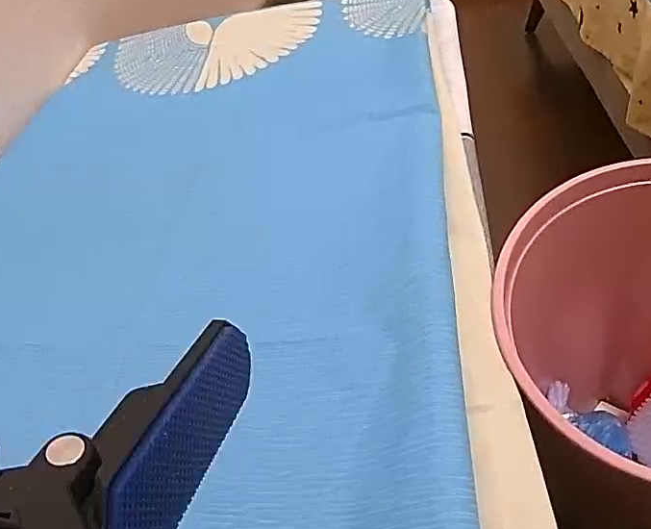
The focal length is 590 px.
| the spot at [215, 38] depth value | 65.1 centimetres |
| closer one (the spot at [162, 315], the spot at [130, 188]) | The spot at [162, 315] |
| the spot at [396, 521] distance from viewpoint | 22.6 centimetres |
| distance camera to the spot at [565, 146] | 99.6 centimetres |
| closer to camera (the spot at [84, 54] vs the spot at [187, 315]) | The spot at [187, 315] |
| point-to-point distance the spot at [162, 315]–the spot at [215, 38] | 41.4 centimetres |
